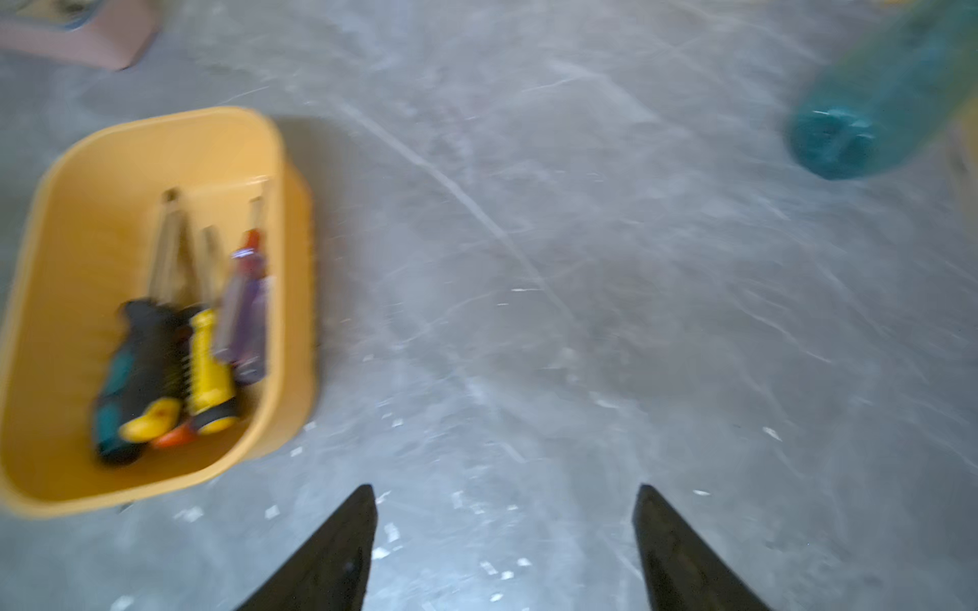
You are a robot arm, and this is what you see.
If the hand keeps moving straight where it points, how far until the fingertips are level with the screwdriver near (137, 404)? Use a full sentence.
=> Projected onto the approach axis, the distance from the fingertips to the screwdriver near (137, 404) comes to 11.1 cm.
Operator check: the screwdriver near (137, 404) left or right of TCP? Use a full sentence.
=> For alignment with the screwdriver near (137, 404), the direction of travel is left.
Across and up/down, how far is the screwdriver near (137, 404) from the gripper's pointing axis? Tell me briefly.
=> The gripper should go 23.6 cm left and 6.7 cm down.
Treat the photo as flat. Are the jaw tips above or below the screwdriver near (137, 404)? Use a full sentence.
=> The jaw tips appear below the screwdriver near (137, 404) in the photo.
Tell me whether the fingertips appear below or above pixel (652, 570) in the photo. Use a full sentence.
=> The fingertips appear above pixel (652, 570) in the photo.
